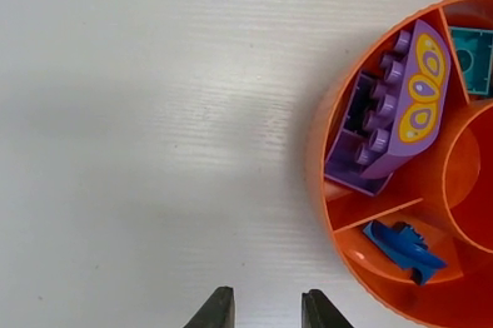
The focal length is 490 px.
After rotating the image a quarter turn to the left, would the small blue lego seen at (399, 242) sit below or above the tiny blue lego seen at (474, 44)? Below
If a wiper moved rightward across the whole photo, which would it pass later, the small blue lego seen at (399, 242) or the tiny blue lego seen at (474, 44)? The tiny blue lego
